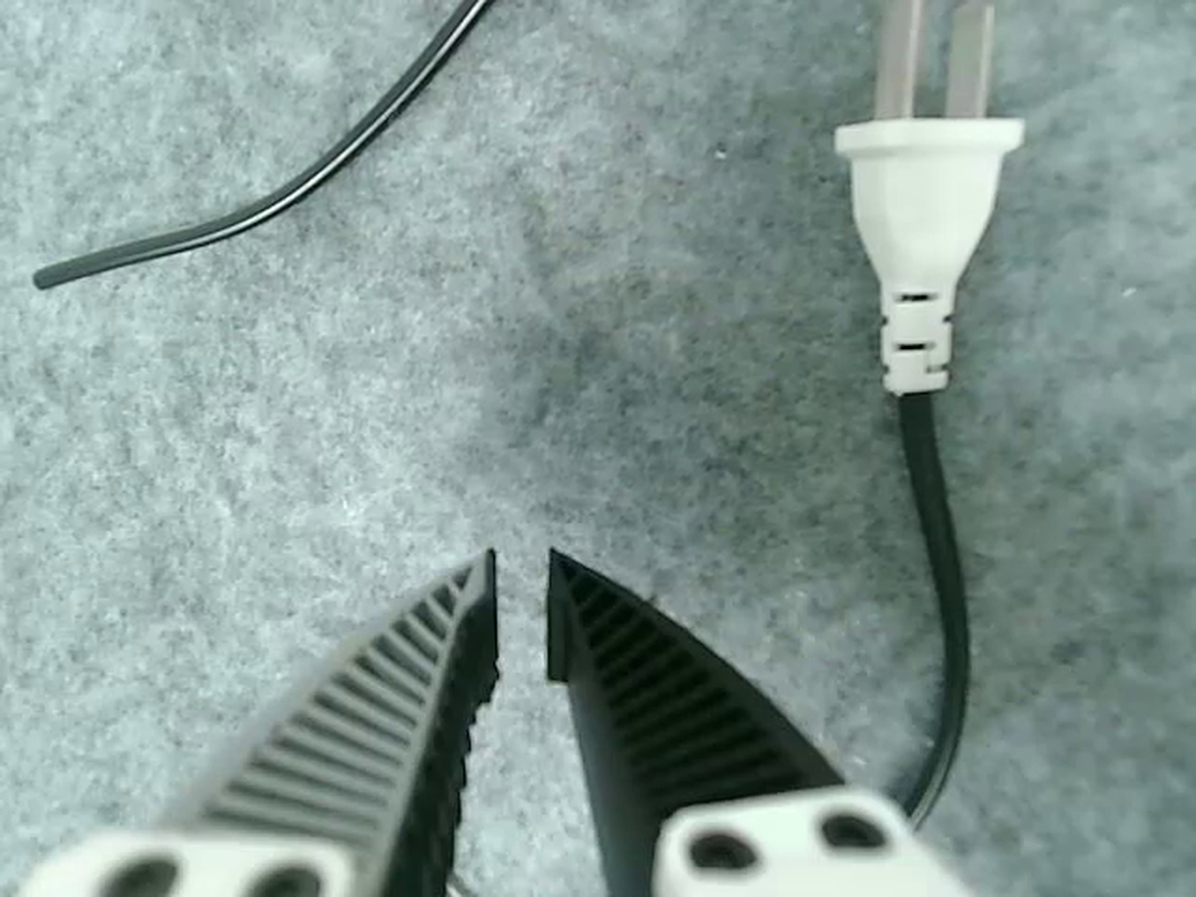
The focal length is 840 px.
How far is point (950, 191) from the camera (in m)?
0.117
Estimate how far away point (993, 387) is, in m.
0.128
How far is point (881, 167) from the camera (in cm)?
11.7
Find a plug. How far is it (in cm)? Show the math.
Location: (924, 172)
Edge pixels: (853, 170), (991, 212)
Span in the image = √((991 - 853)² + (212 - 170)²) = 144 px
Physical span ≈ 2.0 cm
Distance = focal length · physical span / span in the image = 840 · 2.0 / 144 = 11.7 cm
